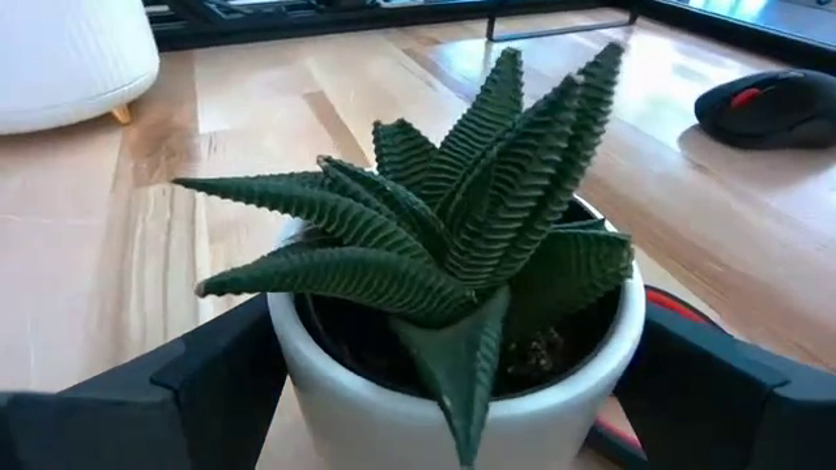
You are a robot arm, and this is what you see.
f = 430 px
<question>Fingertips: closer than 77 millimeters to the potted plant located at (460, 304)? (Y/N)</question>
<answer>Y</answer>
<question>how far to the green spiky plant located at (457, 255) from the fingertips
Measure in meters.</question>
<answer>about 0.036 meters</answer>
